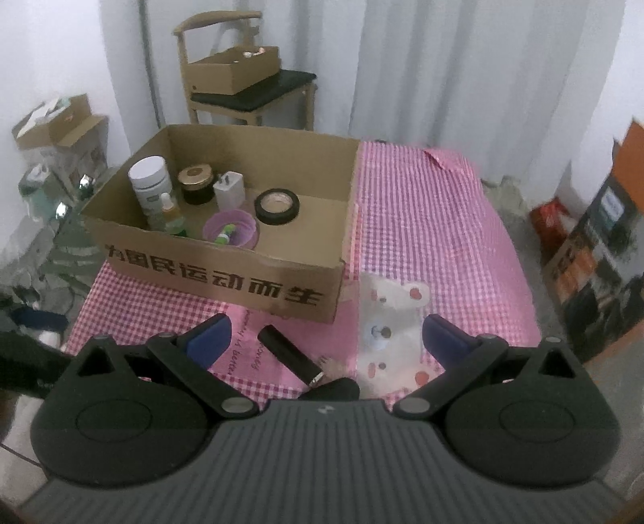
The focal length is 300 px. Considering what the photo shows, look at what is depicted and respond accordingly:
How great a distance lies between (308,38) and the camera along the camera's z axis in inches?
44.32

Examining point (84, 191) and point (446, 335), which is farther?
point (84, 191)

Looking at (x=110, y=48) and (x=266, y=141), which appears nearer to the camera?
(x=266, y=141)

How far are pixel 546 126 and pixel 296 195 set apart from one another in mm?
1426

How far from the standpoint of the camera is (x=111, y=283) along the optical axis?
34.6 cm

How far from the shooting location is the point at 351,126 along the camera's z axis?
1448 millimetres

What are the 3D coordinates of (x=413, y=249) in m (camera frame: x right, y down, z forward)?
(0.124, 0.001, 0.429)

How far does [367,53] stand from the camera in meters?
1.140

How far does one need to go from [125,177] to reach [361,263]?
1.174 feet

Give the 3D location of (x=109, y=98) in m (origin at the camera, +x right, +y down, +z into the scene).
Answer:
(-1.125, -0.774, 1.081)

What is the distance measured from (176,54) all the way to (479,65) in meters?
1.500

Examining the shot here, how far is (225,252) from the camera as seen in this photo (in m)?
0.263

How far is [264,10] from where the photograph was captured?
3.363 feet

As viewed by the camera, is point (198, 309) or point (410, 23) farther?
point (410, 23)

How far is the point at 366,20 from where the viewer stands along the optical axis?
3.358 ft

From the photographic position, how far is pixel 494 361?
7.1 cm

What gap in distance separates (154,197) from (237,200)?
0.133 metres

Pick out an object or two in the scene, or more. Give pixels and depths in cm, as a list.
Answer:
- small cardboard box (231,70): 86.6 cm
- pink checked tablecloth (423,210): 49.0 cm
- wooden chair (250,100): 92.7 cm
